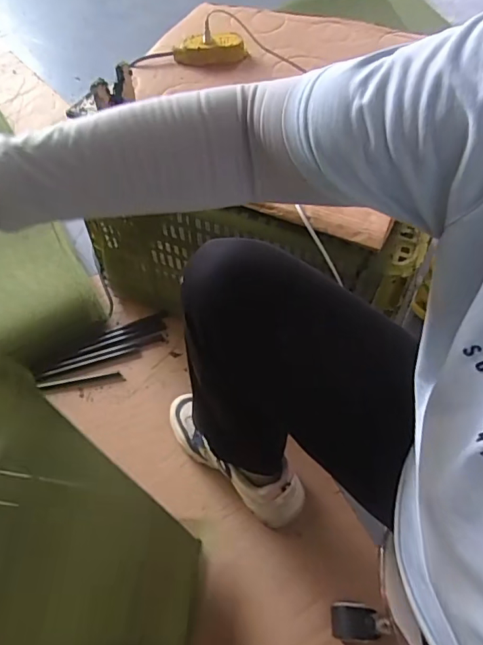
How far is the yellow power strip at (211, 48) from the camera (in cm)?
90.8
